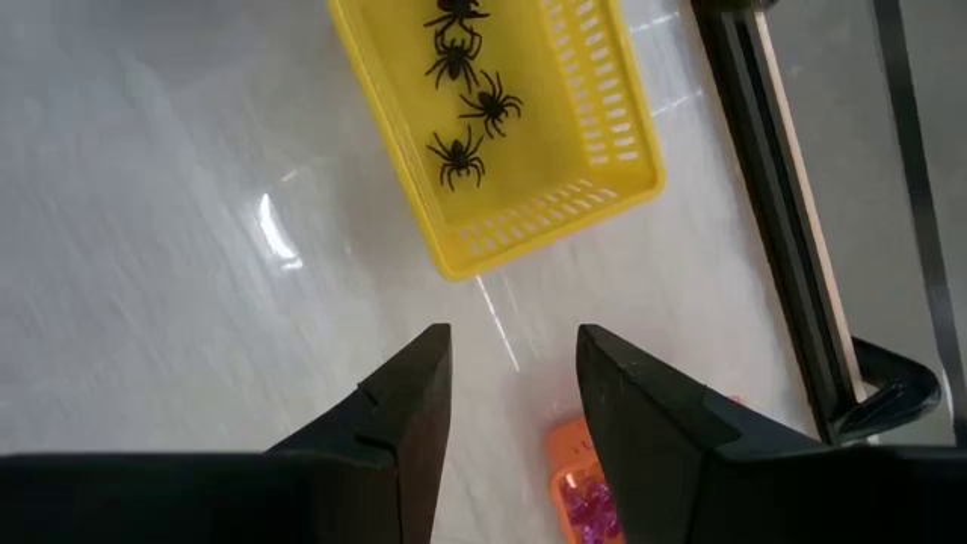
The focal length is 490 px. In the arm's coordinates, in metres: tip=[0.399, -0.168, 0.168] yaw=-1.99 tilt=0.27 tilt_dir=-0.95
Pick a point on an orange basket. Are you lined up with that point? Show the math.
Orange basket: pixel (582, 491)
Spot straight below the gripper: (471, 280)
Error right in the picture ≈ 0.080 m
Error up in the picture ≈ -0.148 m
Picture right, in the arm's axes = (cos(yaw), sin(yaw)) = (cos(-1.99), sin(-1.99)) = (-0.407, -0.913)
Picture up, in the arm's axes = (-sin(yaw), cos(yaw)) = (0.913, -0.407)
Move = error right × picture right + error up × picture up = 0.080 × (-0.407, -0.913) + (-0.148) × (0.913, -0.407) = (-0.168, -0.013) m
Goal = tip + move = (0.399, -0.168) + (-0.168, -0.013) = (0.231, -0.181) m
Length of the move = √((-0.168)² + (-0.013)²) = 0.169 m
Lined up (within 0.02 m)? 0.169 ≥ 0.02, so no
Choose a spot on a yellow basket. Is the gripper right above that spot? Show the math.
Yellow basket: pixel (499, 121)
Spot straight below the gripper: (471, 280)
Error right in the picture ≈ 0.021 m
Error up in the picture ≈ 0.076 m
Picture right, in the arm's axes = (cos(yaw), sin(yaw)) = (cos(-1.99), sin(-1.99)) = (-0.407, -0.913)
Picture up, in the arm's axes = (-sin(yaw), cos(yaw)) = (0.913, -0.407)
Move = error right × picture right + error up × picture up = 0.021 × (-0.407, -0.913) + 0.076 × (0.913, -0.407) = (0.061, -0.050) m
Goal = tip + move = (0.399, -0.168) + (0.061, -0.050) = (0.460, -0.218) m
Length of the move = √(0.061² + (-0.050)²) = 0.079 m
Lined up (within 0.02 m)? 0.079 ≥ 0.02, so no
